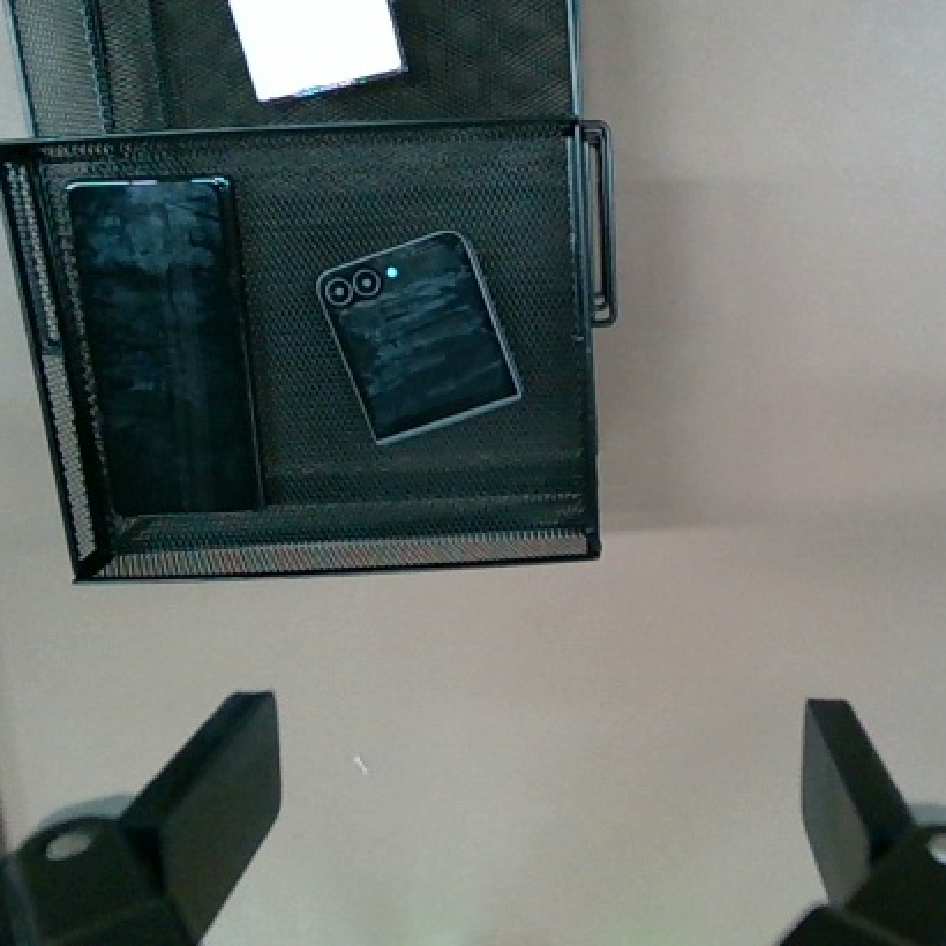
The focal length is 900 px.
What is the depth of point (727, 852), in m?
0.62
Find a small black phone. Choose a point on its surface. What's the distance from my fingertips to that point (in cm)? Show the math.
Where the fingertips would meet: pixel (549, 721), depth ≈ 16.4 cm
Small black phone: pixel (409, 310), depth ≈ 41.9 cm
Ahead = object depth - fingertip depth = 41.9 - 16.4 = 25.5 cm
Right of the fingertips ≈ -8.2 cm
Down from the fingertips ≈ -10.0 cm
Straight-line distance = √(ahead² + right² + down²) = √(25.5² + (-8.2)² + (-10.0)²) = 28.6 cm
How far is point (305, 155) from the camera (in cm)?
40.2
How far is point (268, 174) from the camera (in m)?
0.40
